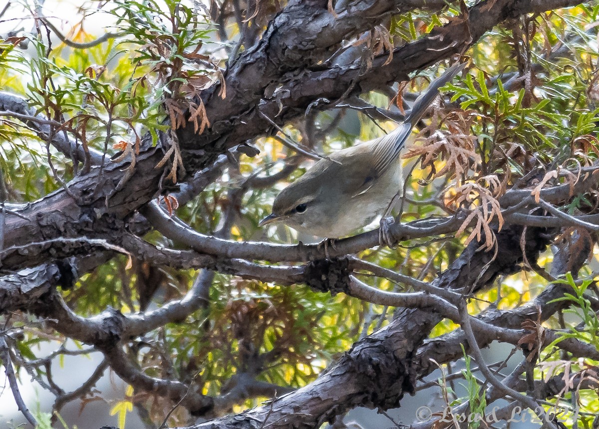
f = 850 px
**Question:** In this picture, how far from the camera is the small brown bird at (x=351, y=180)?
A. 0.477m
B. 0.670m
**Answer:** A. 0.477m

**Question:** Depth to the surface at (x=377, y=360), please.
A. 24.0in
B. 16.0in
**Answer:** B. 16.0in

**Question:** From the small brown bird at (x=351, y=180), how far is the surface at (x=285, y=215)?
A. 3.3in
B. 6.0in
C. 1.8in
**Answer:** C. 1.8in

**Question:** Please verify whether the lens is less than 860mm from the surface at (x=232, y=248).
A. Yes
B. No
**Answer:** A. Yes

